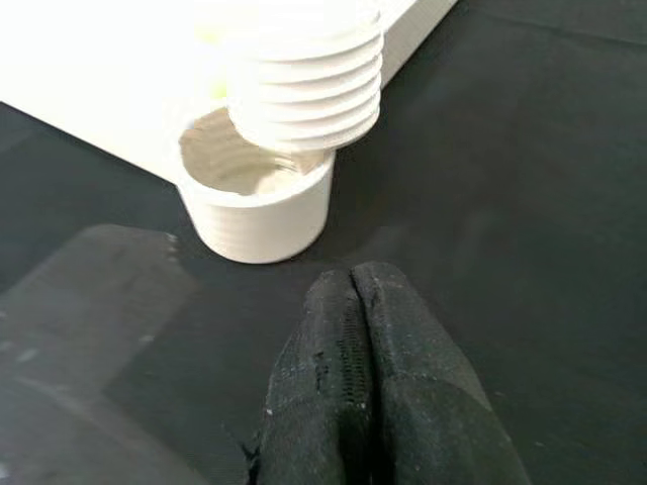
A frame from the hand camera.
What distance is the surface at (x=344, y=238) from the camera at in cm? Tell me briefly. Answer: Close to 20.4 centimetres.
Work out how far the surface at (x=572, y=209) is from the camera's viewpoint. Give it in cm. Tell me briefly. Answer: About 22.6 centimetres.
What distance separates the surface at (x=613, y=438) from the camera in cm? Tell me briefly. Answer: 15.1 centimetres, roughly.
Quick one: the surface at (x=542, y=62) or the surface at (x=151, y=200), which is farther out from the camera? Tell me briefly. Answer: Probably the surface at (x=542, y=62).
